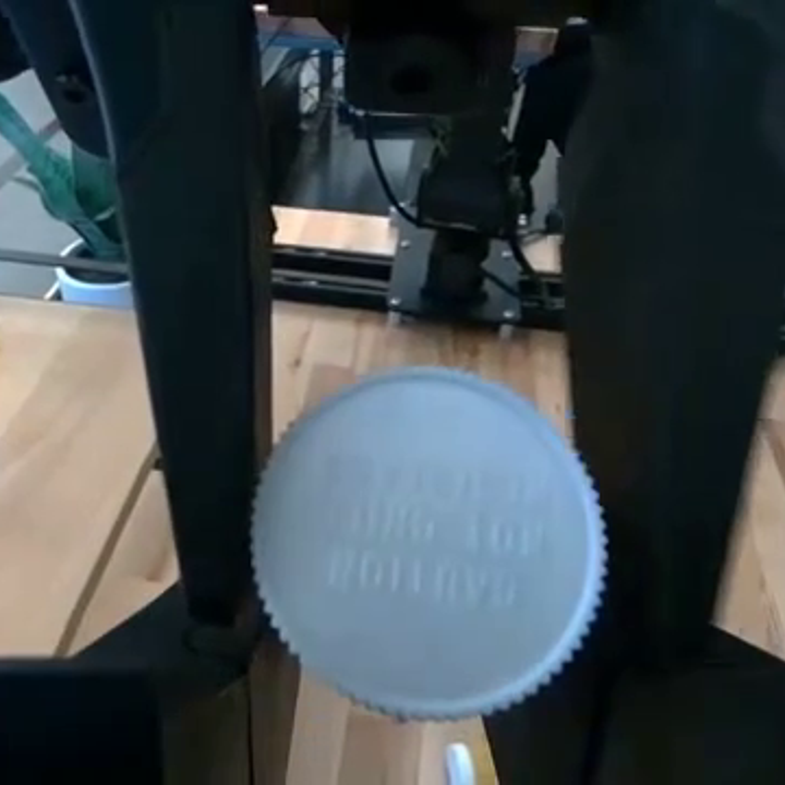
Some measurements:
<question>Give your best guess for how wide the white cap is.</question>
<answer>3.1 centimeters, roughly.</answer>
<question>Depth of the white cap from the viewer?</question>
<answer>Around 6.2 centimeters.</answer>
